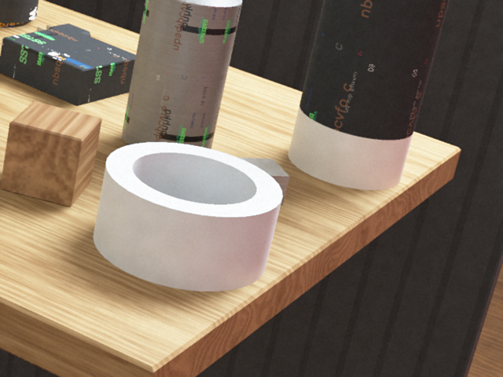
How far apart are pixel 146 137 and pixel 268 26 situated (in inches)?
21.87

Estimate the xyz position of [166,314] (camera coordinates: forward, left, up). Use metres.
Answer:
(0.710, 0.047, -0.069)

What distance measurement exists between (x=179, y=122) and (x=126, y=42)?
0.938ft

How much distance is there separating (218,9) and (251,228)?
198 mm

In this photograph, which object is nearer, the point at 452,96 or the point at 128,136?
the point at 128,136

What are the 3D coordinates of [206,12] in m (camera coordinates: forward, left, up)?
(0.875, 0.031, 0.119)

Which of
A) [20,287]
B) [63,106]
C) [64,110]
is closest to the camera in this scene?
[20,287]

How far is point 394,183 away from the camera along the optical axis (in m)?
0.966

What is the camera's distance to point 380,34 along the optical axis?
904 millimetres

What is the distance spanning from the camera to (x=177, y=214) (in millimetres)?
725

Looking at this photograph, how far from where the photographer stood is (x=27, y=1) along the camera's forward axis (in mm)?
1131

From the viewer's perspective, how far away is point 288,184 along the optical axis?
3.041 ft

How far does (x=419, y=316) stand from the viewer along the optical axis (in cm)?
144.5

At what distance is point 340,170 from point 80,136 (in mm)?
223

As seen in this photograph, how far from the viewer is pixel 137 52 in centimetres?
90.9

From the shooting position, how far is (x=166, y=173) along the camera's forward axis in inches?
31.84

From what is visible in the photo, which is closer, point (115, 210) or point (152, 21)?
point (115, 210)

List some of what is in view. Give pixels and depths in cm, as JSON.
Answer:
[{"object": "box", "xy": [67, 64], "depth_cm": 98.2}, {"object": "cube", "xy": [50, 153], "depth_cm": 80.2}]
